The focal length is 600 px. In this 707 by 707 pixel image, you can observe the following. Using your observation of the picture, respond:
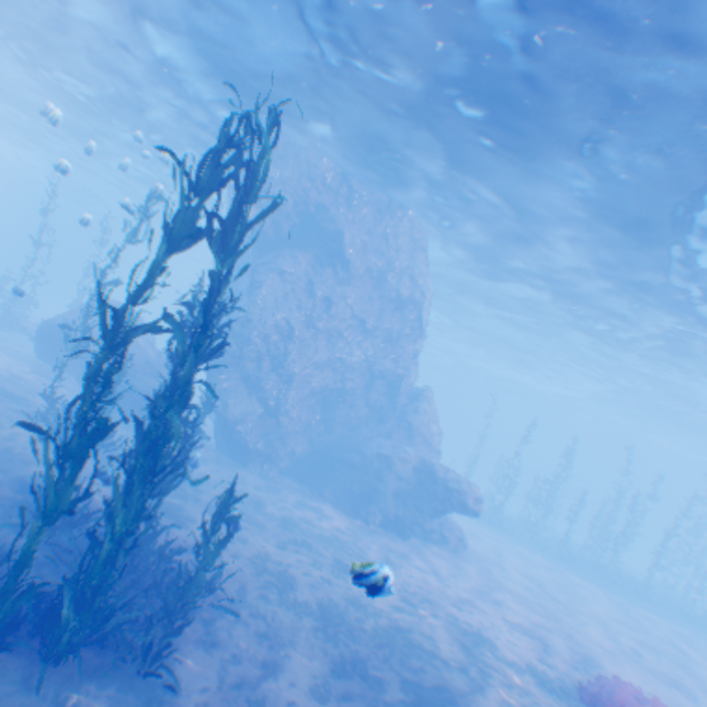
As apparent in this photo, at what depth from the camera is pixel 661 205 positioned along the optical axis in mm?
18056

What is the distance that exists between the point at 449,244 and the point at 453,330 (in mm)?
23608

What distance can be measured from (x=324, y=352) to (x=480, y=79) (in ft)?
39.9

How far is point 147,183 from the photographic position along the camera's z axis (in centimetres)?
4383

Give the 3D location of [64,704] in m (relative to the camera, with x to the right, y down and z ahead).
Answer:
(-4.08, 4.93, 7.95)

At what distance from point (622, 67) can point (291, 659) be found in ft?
44.4

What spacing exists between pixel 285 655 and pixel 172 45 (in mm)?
19227

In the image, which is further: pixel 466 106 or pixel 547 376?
pixel 547 376

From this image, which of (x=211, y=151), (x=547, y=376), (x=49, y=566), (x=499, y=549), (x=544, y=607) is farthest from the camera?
(x=547, y=376)

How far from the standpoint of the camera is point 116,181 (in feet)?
158

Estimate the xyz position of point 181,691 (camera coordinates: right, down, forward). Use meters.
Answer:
(-2.70, 5.24, 8.94)

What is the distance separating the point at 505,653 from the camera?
14.3 m

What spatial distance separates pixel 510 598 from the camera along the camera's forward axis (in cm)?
2039

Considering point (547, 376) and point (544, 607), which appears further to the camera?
point (547, 376)

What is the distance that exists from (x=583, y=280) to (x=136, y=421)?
2272cm

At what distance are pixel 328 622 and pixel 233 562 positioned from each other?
8.10 feet

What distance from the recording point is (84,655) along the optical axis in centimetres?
888

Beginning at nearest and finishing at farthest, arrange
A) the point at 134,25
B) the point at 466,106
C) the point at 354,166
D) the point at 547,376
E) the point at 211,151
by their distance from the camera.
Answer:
the point at 211,151
the point at 466,106
the point at 134,25
the point at 354,166
the point at 547,376

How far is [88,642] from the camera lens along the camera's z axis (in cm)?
905

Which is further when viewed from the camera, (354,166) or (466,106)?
(354,166)

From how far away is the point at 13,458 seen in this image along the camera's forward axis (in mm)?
12620

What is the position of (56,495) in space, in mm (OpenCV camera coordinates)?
(-4167, 1992, 7956)

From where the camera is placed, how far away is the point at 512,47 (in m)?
13.7
